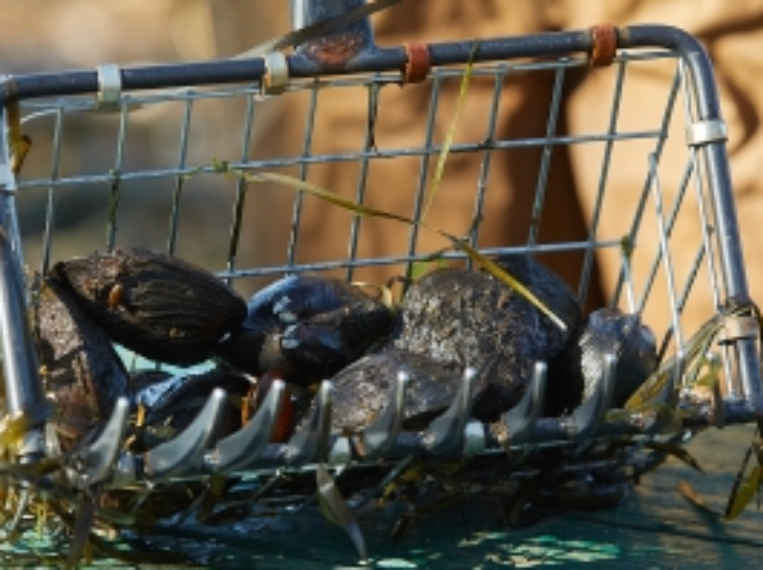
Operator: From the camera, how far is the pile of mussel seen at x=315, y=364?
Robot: Approx. 101.9 cm.
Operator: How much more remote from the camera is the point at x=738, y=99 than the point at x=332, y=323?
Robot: Approx. 40.8 cm.
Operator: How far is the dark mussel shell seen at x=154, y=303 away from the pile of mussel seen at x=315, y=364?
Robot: Approx. 6.9 cm.
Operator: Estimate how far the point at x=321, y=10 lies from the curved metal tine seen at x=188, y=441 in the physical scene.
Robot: Approx. 20.5 cm.
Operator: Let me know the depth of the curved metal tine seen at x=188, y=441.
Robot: Approx. 91.6 cm.
